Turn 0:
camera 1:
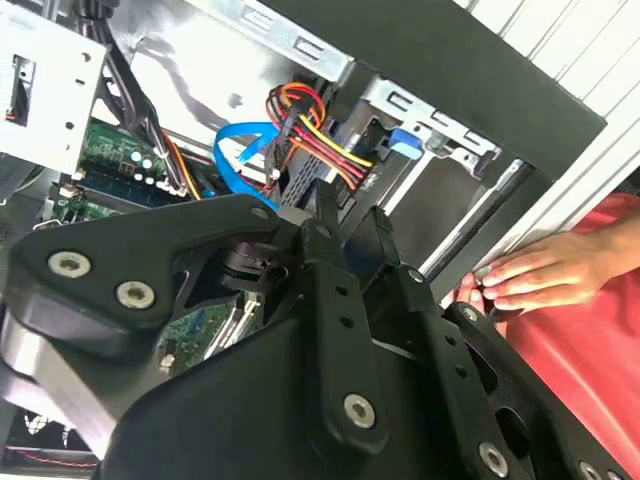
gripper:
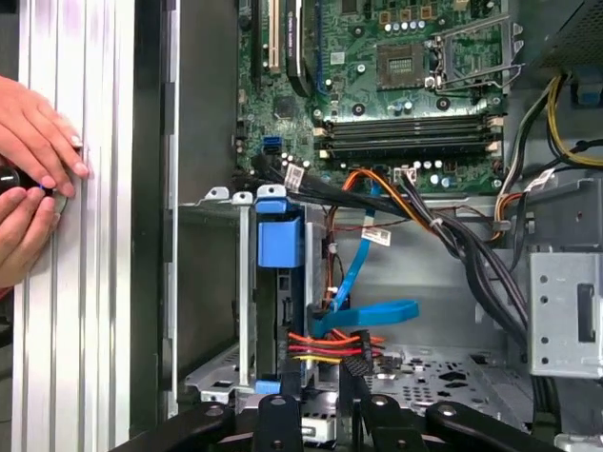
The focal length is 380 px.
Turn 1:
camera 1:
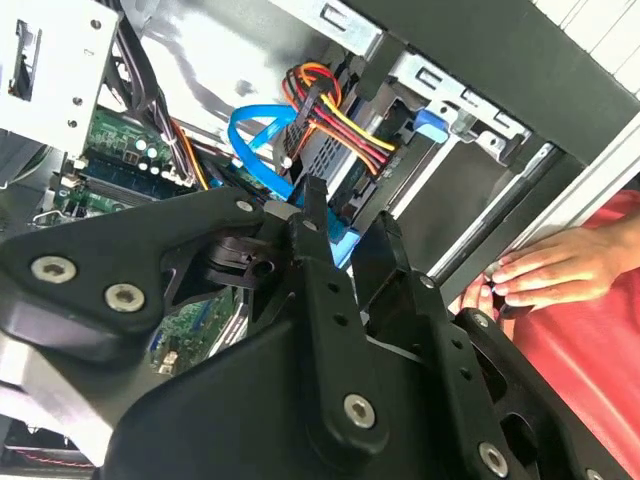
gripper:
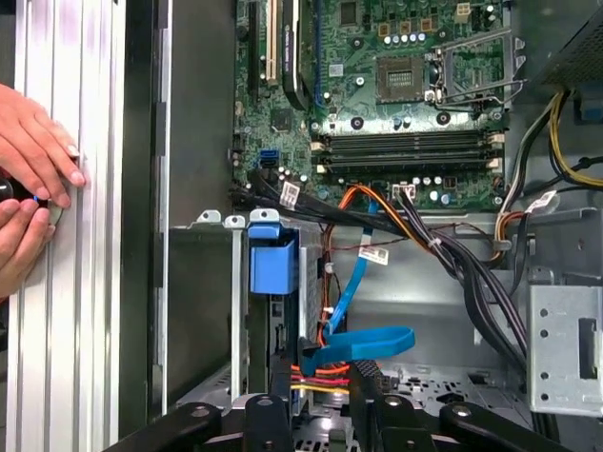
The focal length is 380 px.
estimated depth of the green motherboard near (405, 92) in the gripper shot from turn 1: 34.0 cm
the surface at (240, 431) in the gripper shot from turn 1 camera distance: 10.3 cm
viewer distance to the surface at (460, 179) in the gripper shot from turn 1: 32.8 cm
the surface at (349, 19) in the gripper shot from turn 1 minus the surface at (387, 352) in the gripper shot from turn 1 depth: 17.5 cm
